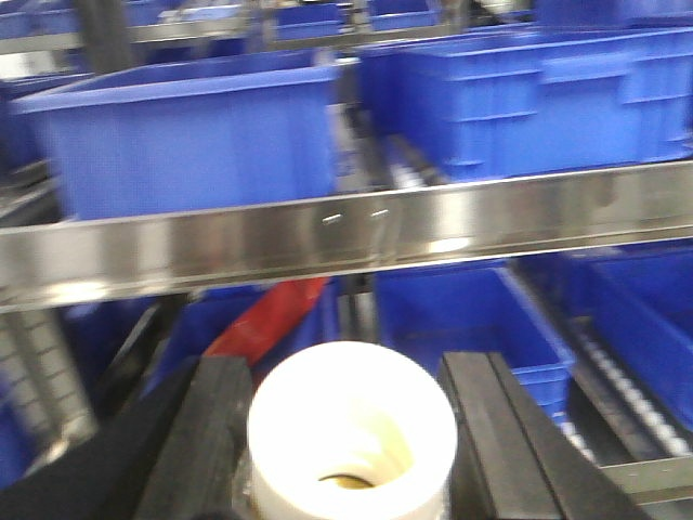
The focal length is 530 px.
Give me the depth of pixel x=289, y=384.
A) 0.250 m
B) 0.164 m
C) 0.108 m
C

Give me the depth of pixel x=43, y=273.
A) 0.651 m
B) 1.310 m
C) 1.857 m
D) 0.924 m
A

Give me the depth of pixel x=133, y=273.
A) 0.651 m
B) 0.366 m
A

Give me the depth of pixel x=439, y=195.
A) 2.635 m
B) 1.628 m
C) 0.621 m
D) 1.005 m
C

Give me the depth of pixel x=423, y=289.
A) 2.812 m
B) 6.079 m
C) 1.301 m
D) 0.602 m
C

